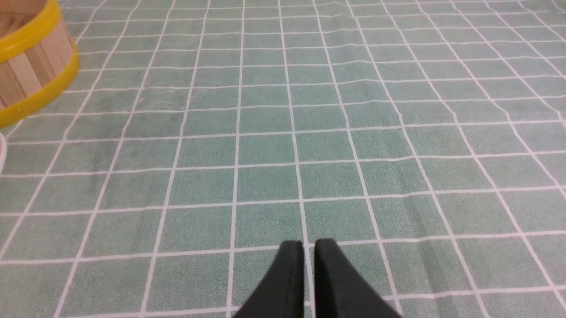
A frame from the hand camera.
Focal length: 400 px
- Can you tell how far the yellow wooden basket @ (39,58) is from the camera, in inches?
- ~14.6 inches
